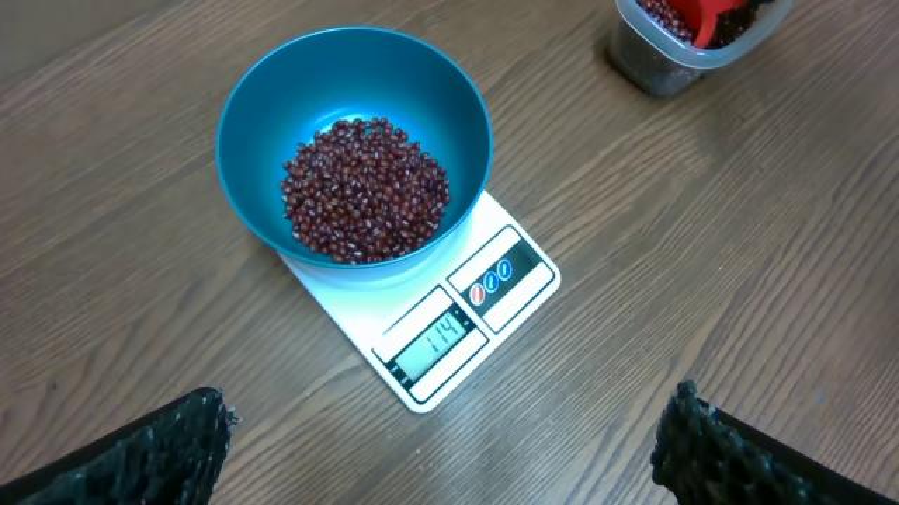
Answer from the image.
measured fingertip distance to the blue bowl at column 253, row 129	26.9 cm
end effector tip to the white scale at column 453, row 334 distance	23.5 cm
